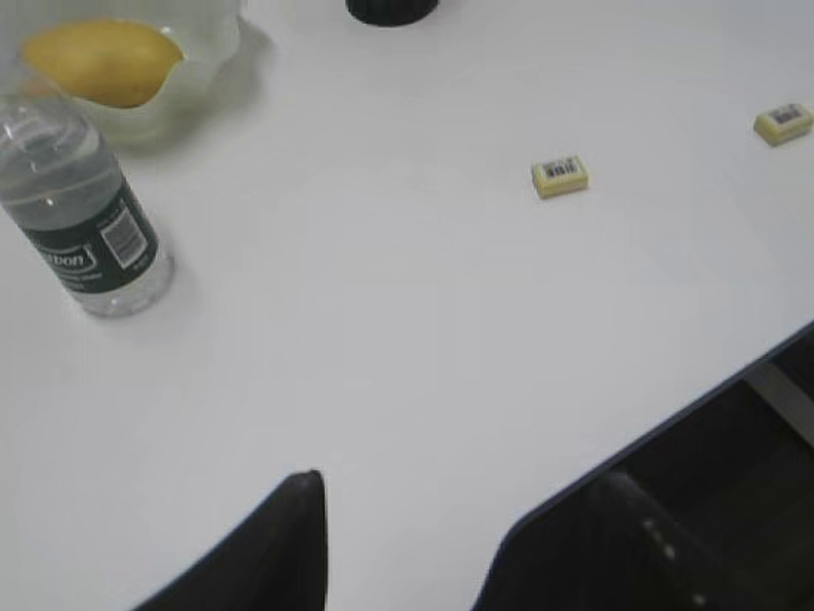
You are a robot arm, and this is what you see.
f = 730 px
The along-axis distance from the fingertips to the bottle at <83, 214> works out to 26.2 centimetres.
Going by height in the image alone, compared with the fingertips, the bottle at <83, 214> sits higher.
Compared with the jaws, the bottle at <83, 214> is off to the left.
